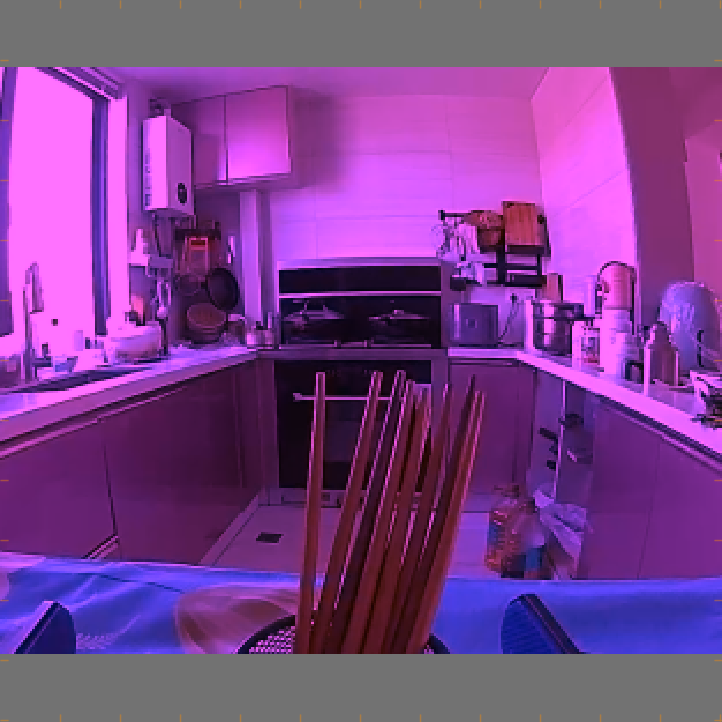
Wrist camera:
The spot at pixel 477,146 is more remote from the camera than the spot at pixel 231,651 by 2.53 m.
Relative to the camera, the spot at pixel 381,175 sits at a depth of 2.91 m.
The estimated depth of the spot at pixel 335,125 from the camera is 2.90 m.
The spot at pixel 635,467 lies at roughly 1.06 m from the camera.
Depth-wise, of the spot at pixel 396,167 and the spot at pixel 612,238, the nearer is the spot at pixel 612,238.
